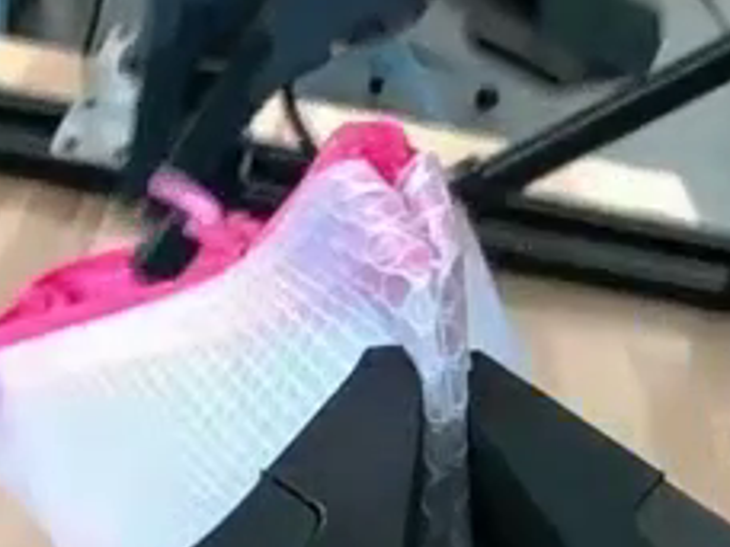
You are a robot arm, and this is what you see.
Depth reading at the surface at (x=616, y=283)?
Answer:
692 mm
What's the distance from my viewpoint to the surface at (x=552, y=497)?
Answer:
74 mm
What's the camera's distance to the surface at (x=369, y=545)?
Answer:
66 mm
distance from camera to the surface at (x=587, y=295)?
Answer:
681 mm
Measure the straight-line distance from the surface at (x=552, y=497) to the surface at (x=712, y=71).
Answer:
597 mm
